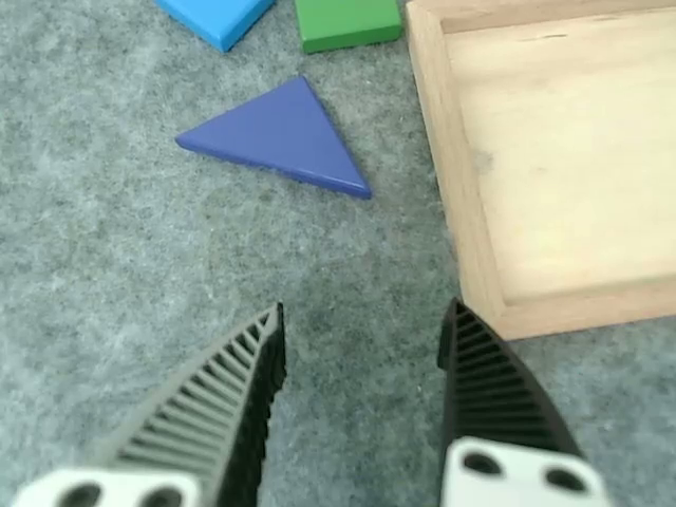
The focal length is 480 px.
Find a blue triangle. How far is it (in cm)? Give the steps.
Pixel: (277, 138)
Endpoints: (272, 169), (298, 76)
Apparent size = √((298 - 272)² + (169 - 76)²) = 97 px
Real size ≈ 2.7 cm
Distance from the camera = focal length × real size / apparent size = 480 × 2.7 / 97 = 13.4 cm
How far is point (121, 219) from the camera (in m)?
0.127
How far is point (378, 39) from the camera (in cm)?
14.0
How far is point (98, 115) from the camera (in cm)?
13.3
